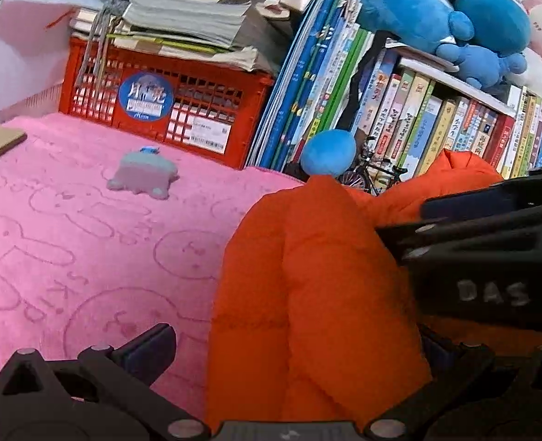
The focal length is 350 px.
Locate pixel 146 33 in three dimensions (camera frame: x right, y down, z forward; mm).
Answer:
(-178, -267, 417)

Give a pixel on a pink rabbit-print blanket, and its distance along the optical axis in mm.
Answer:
(58, 246), 204 mm

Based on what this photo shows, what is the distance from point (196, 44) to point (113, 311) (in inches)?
13.44

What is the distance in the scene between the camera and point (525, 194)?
4.80 inches

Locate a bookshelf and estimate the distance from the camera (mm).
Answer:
(451, 130), 459 mm

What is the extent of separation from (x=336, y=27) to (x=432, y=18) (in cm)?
14.6

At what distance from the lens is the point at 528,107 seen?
0.431 metres

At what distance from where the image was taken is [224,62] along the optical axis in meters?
0.374

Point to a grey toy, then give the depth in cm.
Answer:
(141, 174), 33.2 cm

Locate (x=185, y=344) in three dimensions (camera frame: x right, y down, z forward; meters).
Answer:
(-0.045, 0.064, 0.169)

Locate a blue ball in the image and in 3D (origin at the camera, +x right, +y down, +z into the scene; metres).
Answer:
(329, 151), at (0.074, -0.090, 0.437)

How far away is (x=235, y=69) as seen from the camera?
1.410 feet

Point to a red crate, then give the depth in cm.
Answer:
(160, 98), 47.7 cm

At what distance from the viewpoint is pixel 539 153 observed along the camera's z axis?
17.63 inches

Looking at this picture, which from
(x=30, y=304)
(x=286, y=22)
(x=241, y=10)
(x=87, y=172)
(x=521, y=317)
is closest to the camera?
(x=521, y=317)

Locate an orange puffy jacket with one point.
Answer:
(312, 292)

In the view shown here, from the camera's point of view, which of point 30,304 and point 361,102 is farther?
point 361,102

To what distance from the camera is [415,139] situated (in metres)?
0.477

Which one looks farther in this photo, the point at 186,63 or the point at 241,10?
the point at 186,63

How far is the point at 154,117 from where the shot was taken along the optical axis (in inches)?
19.19

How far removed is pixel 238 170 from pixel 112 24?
29.9 cm

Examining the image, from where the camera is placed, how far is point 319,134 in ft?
1.476

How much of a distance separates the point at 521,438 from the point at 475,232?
58mm
